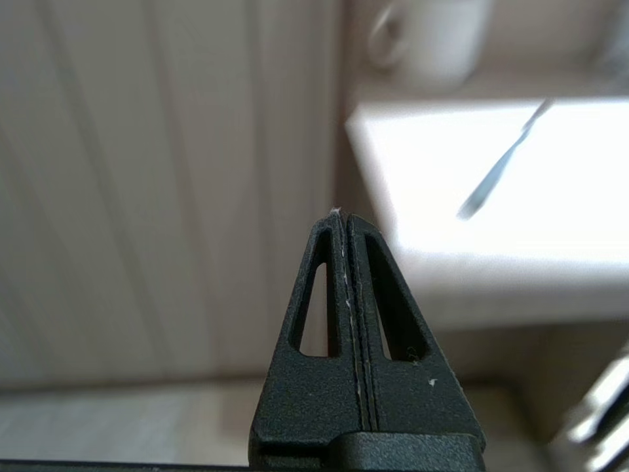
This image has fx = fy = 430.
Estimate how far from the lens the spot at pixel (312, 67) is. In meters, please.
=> The spot at pixel (312, 67) sits about 0.548 meters away.
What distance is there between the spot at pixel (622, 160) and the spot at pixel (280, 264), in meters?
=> Straight line: 0.564 meters.
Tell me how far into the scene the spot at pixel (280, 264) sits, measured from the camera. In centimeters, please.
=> Maybe 79.6 centimeters.
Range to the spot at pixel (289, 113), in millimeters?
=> Maybe 591 millimeters.
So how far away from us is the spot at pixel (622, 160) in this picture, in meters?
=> The depth is 0.334 meters.
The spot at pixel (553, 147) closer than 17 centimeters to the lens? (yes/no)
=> no
